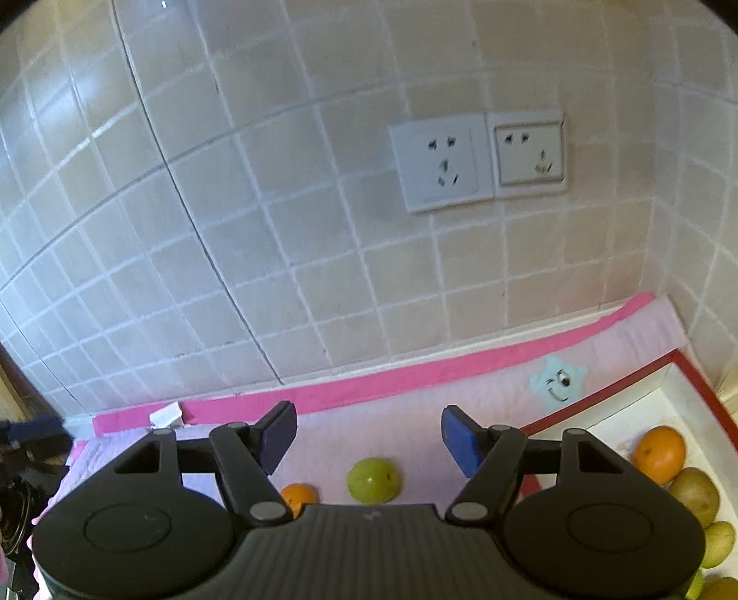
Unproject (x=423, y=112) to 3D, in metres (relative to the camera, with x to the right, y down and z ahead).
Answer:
(0.042, -0.178, 0.243)

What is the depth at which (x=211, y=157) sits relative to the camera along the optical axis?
251mm

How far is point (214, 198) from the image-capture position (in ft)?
0.908

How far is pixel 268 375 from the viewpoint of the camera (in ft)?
1.428

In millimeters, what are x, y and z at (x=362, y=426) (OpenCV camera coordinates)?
(-13, 121, 399)

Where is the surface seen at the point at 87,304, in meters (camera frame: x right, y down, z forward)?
(-0.375, -0.029, 0.329)

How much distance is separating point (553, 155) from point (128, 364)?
0.593 metres

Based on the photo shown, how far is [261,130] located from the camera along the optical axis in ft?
0.794

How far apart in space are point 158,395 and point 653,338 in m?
0.698

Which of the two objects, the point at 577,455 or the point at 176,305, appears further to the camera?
the point at 176,305

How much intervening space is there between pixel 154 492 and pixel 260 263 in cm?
30.0

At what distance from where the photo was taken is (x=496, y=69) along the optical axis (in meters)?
0.215

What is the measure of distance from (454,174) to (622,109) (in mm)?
213

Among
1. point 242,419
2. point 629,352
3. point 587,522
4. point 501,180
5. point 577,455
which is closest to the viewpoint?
point 587,522

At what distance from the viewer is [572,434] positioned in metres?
0.081

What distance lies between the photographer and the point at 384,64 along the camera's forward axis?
214 millimetres

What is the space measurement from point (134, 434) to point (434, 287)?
534 mm

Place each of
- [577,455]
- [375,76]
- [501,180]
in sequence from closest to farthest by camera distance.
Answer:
[577,455] → [375,76] → [501,180]

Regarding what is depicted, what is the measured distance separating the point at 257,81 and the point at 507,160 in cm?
23.0

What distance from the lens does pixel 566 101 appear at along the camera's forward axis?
230 mm

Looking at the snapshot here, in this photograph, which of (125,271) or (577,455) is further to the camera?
(125,271)

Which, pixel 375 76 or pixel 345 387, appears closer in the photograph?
pixel 375 76

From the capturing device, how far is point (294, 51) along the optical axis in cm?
19.9
